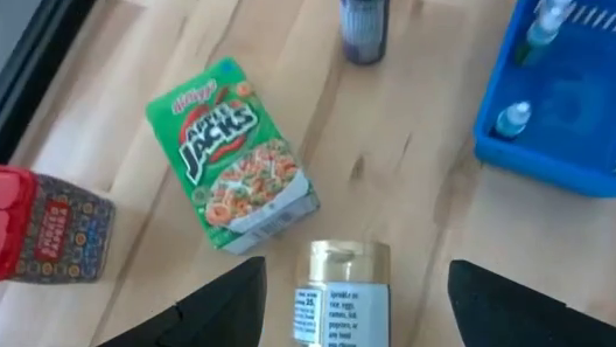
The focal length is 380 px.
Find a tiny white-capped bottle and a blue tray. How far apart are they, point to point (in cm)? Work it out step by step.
Tiny white-capped bottle: at (513, 117), depth ≈ 23.3 cm
Blue tray: at (604, 141), depth ≈ 26.5 cm
Gap across the image ≈ 8.2 cm
Depth gap = 26.5 − 23.3 = 3.2 cm
Total distance = √(gap across the image² + depth gap²) = √(8.2² + 3.2²) = 8.8 cm
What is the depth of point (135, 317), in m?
0.27
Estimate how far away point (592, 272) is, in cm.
25.0
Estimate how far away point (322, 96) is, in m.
0.30
